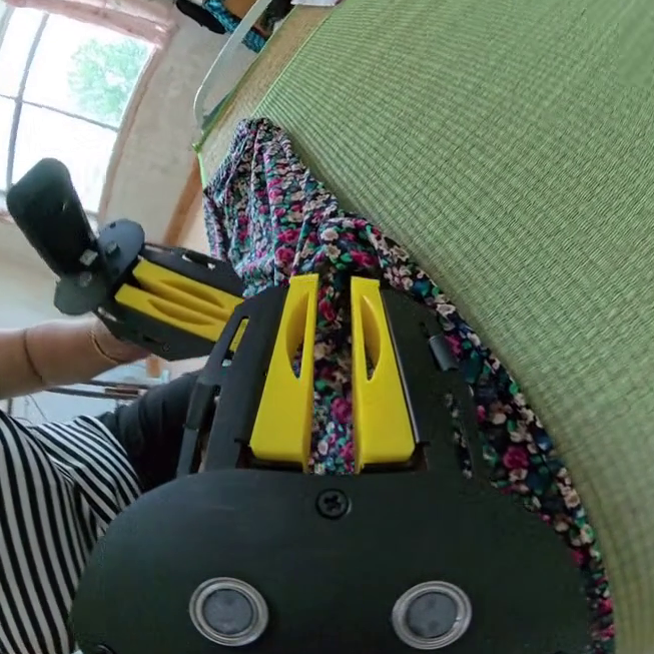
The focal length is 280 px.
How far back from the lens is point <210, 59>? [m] about 2.034 meters
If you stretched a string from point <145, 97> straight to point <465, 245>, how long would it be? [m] about 3.836 meters
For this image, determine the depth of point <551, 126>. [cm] about 14.2 centimeters
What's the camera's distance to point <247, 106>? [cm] about 62.1 centimeters
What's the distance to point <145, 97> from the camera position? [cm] about 214.1 centimeters
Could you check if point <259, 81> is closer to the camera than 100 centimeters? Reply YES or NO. YES
